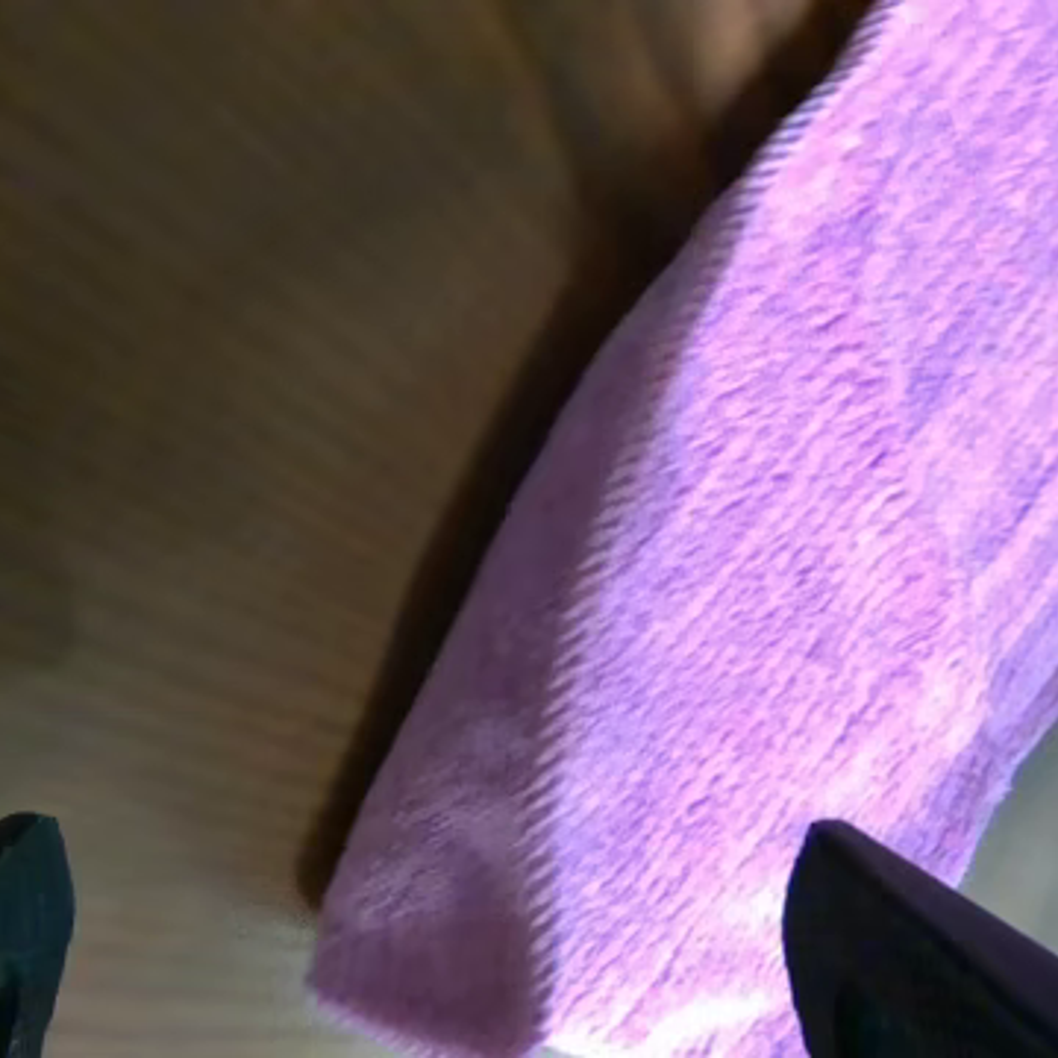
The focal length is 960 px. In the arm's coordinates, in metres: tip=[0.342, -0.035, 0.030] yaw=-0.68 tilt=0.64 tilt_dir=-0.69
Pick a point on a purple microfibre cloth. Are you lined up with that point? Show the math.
Purple microfibre cloth: pixel (865, 509)
Spot straight below the gripper: (221, 671)
Gap right in the image: about 0.140 m
Gap up in the image: about -0.010 m, after correcting for the viewing angle (in raw pixels, the point is above the landing spot)
Image right, in the arm's axes = (cos(yaw), sin(yaw)) = (cos(-0.68), sin(-0.68)) = (0.778, -0.629)
Image up, in the arm's axes = (-sin(yaw), cos(yaw)) = (0.629, 0.778)
Move = gap right * image right + gap up * image up = 0.140 * (0.778, -0.629) + (-0.010) * (0.629, 0.778) = (0.103, -0.096) m
Goal = tip + move = (0.342, -0.035) + (0.103, -0.096) = (0.445, -0.131) m
Distance to move = sqrt(0.103^2 + (-0.096)^2) = 0.141 m
Lined up (within 0.02 m)? 0.141 >= 0.02, so no
